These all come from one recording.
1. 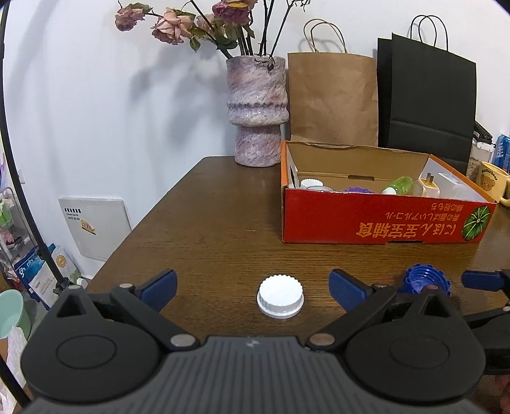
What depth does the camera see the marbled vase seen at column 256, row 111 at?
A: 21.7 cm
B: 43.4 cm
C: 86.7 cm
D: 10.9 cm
B
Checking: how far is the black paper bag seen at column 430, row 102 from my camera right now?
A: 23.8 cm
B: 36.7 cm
B
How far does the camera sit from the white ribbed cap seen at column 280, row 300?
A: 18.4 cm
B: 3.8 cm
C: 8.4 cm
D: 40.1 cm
A
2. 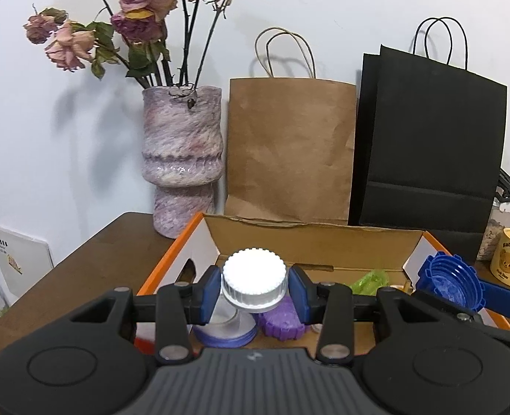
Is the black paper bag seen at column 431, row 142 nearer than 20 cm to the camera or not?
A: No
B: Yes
A
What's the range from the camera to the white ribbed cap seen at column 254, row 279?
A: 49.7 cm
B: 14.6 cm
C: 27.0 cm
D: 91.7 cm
B
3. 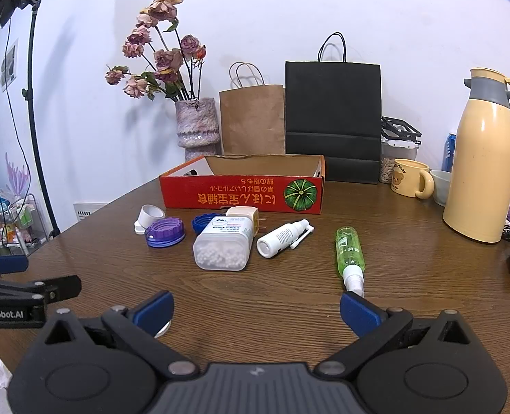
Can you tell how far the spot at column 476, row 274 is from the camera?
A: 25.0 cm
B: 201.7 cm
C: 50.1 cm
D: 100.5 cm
A
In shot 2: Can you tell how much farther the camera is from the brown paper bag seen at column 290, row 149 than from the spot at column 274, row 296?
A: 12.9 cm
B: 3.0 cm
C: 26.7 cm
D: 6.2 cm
C
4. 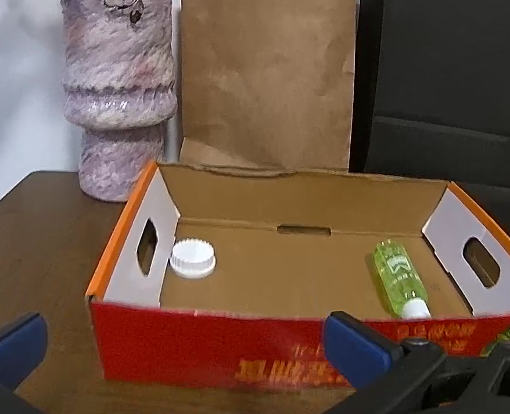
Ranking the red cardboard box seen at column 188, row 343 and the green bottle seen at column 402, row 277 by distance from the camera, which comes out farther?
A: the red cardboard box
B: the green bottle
B
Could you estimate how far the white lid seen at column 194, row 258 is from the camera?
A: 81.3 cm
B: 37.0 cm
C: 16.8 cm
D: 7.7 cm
B
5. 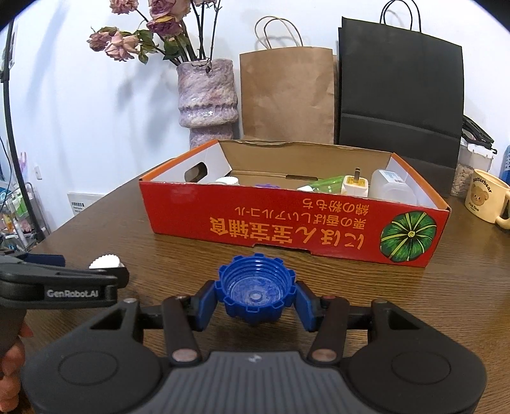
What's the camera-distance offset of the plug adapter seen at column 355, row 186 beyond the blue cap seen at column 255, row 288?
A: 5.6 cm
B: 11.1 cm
B
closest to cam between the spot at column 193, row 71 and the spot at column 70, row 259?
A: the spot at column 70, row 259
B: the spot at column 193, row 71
A
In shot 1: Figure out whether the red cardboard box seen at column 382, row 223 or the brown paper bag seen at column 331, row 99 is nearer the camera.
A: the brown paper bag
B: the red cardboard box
B
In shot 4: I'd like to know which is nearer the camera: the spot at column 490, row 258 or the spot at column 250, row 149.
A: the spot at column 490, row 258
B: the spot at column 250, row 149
A
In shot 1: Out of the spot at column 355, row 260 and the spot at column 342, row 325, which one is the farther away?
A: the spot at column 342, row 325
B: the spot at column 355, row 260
B
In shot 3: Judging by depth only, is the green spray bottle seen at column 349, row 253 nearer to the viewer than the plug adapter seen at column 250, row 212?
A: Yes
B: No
A
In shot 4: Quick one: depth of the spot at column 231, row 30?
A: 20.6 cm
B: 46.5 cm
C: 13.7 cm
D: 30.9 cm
B
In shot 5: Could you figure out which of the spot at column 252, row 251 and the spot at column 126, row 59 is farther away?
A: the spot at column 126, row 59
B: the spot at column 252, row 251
A
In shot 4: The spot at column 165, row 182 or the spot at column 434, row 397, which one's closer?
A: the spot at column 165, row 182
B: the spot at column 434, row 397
B
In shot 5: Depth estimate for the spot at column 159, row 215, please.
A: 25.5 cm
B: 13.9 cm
A
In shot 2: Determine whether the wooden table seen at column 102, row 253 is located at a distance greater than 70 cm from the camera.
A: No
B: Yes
A
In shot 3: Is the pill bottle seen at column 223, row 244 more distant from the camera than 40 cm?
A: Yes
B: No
B
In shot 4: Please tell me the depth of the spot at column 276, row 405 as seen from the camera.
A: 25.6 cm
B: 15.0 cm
A
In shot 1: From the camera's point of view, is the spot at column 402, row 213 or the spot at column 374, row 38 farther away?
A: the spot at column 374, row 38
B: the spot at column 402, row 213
A
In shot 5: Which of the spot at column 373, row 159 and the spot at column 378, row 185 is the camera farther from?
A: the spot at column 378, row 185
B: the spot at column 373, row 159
B
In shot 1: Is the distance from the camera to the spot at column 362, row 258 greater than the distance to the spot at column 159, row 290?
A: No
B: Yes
B
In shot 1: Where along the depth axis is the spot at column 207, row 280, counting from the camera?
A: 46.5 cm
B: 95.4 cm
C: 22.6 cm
C
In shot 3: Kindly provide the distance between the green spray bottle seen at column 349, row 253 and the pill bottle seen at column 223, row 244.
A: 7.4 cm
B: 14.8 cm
B
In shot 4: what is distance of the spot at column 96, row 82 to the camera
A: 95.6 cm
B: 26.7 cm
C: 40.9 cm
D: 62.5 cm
C
